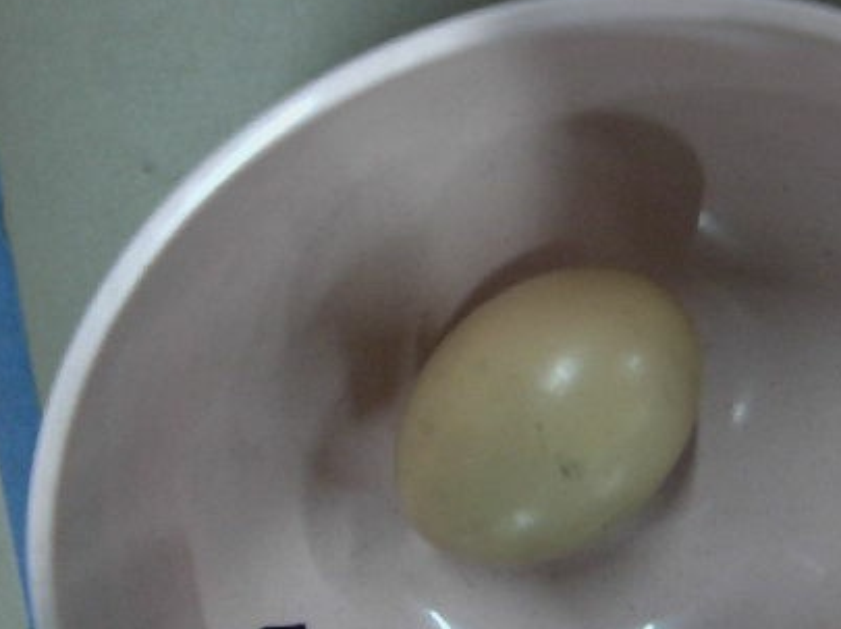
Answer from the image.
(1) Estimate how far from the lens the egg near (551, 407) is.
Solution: It's roughly 15.2 cm from the lens.
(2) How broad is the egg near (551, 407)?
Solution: Around 5.7 cm, I'd say.
